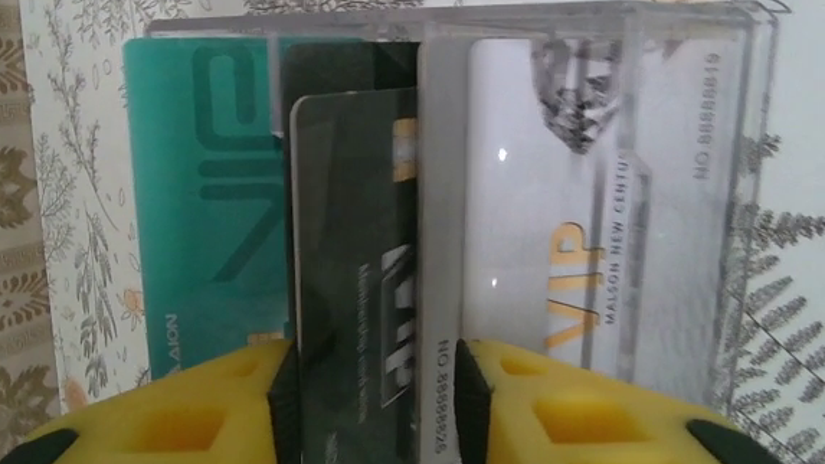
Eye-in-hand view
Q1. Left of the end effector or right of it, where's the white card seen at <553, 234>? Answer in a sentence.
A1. Horizontally, the white card seen at <553, 234> is offset from the gripper to the right.

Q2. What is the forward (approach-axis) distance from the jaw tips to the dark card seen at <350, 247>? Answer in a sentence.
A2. To be level with the dark card seen at <350, 247>, the gripper must still advance 0.7 centimeters.

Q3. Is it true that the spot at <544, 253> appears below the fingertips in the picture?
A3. No.

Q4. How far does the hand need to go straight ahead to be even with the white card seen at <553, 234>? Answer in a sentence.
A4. The along-axis distance from the fingertips to the white card seen at <553, 234> works out to 2.0 centimeters.

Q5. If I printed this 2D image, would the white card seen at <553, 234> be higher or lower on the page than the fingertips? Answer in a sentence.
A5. The white card seen at <553, 234> is higher in the 2D image.

